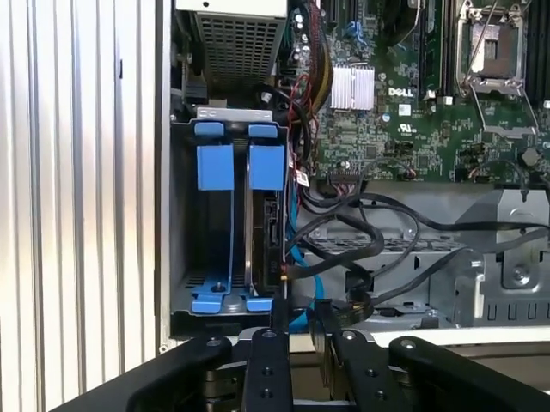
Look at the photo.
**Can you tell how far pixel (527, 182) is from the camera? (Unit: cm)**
37.3 centimeters.

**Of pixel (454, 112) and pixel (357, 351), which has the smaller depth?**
Pixel (357, 351).

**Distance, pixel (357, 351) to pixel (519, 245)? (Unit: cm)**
21.7 centimeters.

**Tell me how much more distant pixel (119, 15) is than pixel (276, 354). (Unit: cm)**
23.8 centimeters.

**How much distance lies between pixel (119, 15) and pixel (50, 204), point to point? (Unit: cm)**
20.1 centimeters.

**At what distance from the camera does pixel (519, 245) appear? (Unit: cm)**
24.8 centimeters.

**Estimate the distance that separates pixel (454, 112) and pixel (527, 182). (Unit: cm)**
11.5 centimeters.

